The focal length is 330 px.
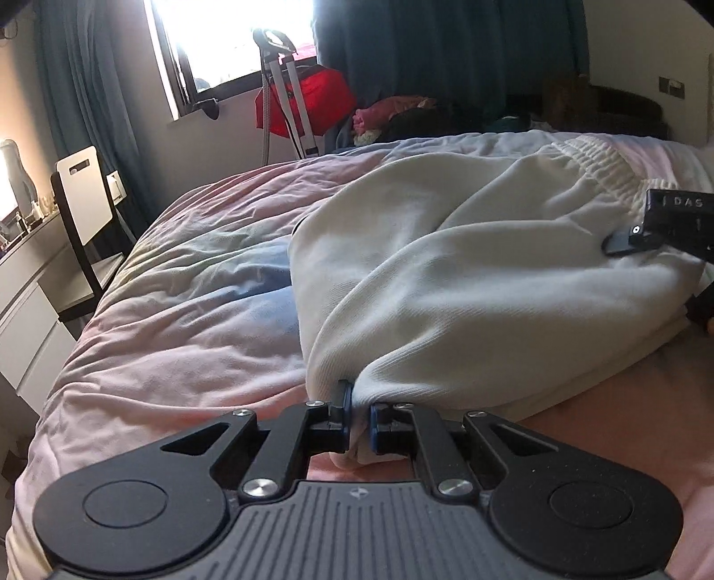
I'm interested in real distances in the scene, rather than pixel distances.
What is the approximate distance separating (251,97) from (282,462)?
1.75 m

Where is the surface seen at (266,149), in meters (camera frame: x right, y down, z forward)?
(-0.352, -0.603, 1.103)

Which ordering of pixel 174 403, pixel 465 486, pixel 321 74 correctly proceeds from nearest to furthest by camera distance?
pixel 465 486, pixel 174 403, pixel 321 74

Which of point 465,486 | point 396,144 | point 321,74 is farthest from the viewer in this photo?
point 321,74

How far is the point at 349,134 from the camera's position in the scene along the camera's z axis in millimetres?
1323

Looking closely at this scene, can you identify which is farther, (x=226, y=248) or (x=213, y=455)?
(x=226, y=248)

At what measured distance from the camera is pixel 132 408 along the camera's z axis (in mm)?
212

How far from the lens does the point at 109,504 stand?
4.3cm

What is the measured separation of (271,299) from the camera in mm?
288

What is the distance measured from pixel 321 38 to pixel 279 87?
558 mm

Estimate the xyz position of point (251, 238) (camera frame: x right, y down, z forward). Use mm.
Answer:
(-143, -95, 412)

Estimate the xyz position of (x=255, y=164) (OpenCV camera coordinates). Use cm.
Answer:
(-54.2, -74.9, 153.2)

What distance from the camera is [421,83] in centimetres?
132.8

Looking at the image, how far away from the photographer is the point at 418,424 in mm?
92

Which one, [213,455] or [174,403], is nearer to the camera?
[213,455]

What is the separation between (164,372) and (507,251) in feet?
0.87

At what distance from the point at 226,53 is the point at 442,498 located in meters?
2.00

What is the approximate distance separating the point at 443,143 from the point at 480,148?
0.262ft

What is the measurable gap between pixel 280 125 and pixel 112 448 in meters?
1.29

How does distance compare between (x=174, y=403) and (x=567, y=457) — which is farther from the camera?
(x=174, y=403)

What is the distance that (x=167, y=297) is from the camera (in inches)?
13.02

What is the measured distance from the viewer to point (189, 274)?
1.159ft

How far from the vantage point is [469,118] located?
41.67 inches
